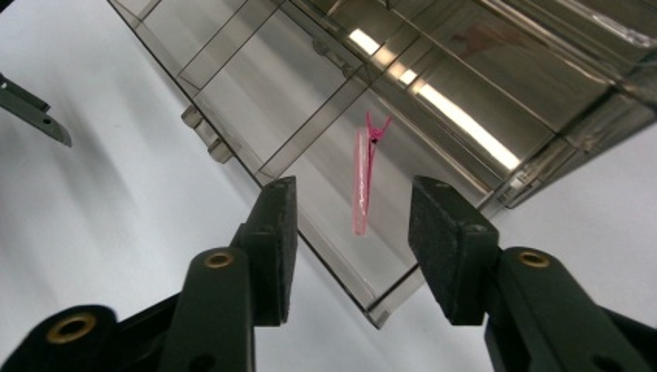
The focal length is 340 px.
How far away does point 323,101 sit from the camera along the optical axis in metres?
0.200

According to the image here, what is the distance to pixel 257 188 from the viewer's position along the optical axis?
7.71 inches

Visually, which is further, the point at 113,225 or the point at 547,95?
the point at 113,225

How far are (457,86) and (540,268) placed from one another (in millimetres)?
138

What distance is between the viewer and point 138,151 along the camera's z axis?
222mm

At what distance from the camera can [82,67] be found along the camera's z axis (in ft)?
0.833

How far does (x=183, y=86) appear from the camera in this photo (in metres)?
0.227

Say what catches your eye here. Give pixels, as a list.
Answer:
- thin pink clip (361, 182)

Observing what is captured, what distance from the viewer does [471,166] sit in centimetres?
17.0

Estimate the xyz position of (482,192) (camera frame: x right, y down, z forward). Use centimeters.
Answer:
(7.6, 0.4, 16.6)

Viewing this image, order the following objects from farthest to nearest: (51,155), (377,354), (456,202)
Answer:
(51,155), (377,354), (456,202)

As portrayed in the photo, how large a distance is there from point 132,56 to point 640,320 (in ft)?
1.082

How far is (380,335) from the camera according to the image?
161 millimetres

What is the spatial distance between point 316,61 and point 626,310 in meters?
0.198

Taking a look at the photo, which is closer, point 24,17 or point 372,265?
point 372,265

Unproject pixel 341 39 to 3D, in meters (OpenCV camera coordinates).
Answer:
(0.008, -0.090, 0.206)

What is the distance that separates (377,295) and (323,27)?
0.163m

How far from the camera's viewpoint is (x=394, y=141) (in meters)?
0.184
